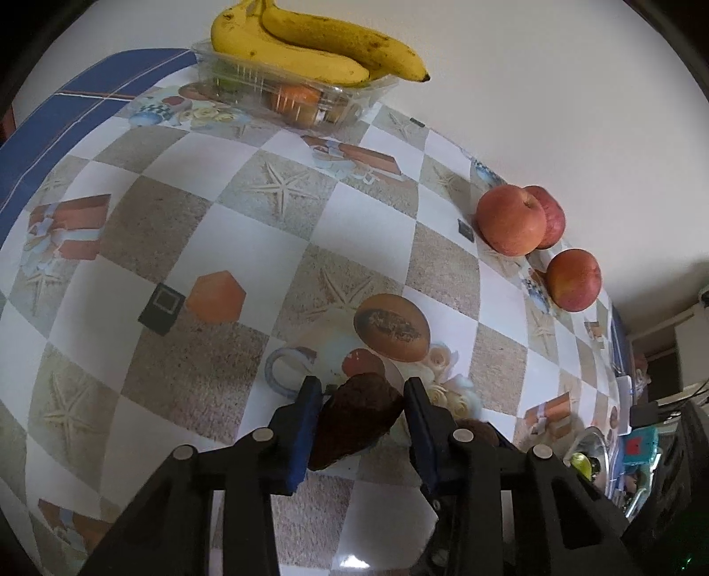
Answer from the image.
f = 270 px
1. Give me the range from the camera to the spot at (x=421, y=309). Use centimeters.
17.7
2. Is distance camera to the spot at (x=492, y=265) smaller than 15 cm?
no
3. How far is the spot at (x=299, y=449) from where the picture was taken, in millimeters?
76
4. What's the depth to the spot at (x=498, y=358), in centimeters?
19.3
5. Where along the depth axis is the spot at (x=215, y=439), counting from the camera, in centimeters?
10.8
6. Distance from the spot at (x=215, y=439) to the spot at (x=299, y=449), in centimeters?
6.3
